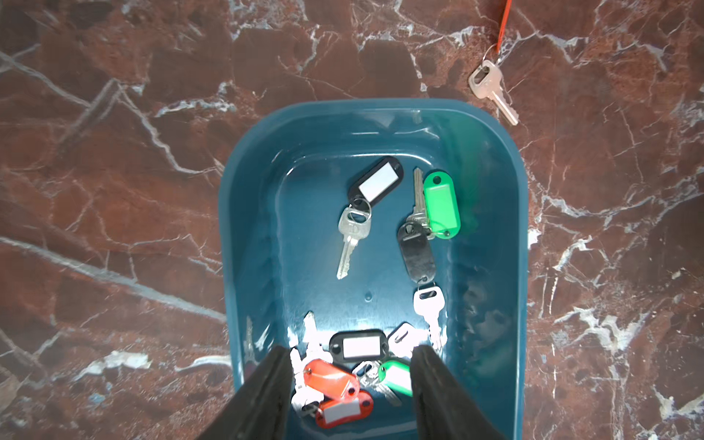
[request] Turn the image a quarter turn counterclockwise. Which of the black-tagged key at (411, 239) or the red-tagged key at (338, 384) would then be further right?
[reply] the red-tagged key
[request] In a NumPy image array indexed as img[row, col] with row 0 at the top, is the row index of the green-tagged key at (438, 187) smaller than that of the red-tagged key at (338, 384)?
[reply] yes
